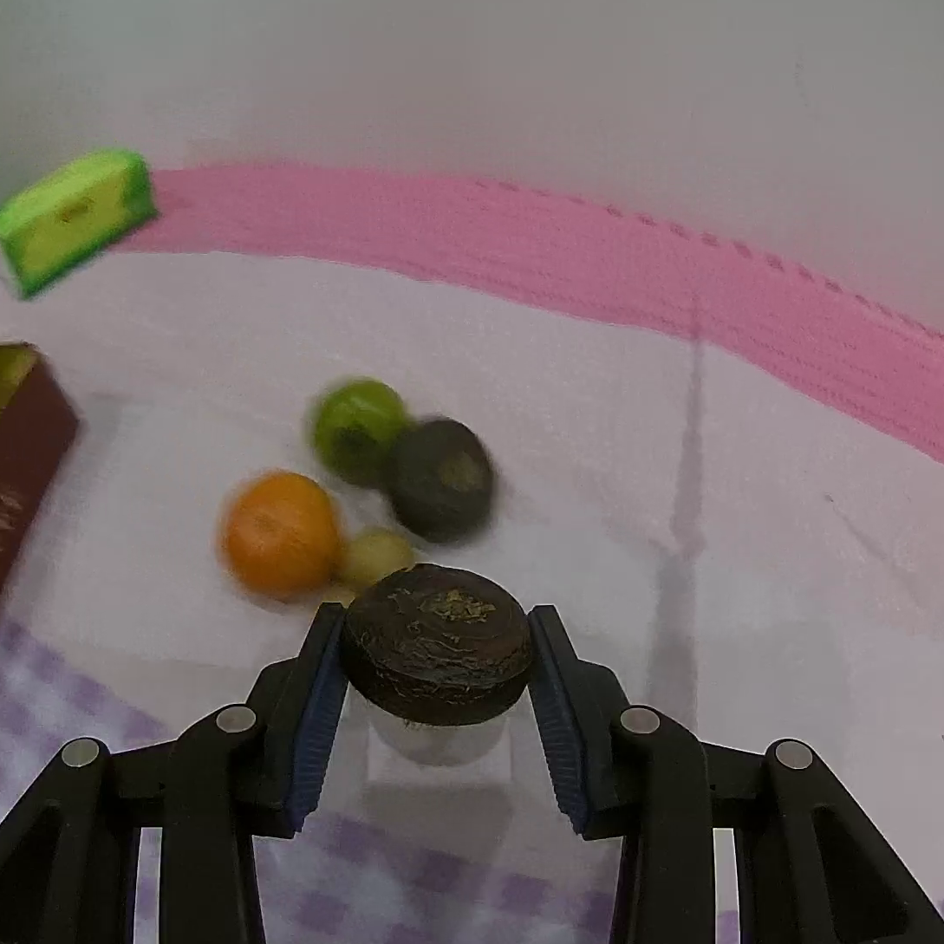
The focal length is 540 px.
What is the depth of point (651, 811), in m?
0.055
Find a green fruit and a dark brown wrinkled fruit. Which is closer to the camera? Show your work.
Green fruit: at (357, 422), depth: about 18.0 cm
Dark brown wrinkled fruit: at (434, 641), depth: about 10.3 cm
Compare the depths: 10.3 < 18.0
Closer to the camera: dark brown wrinkled fruit
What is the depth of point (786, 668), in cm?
15.3
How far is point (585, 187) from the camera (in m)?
0.340
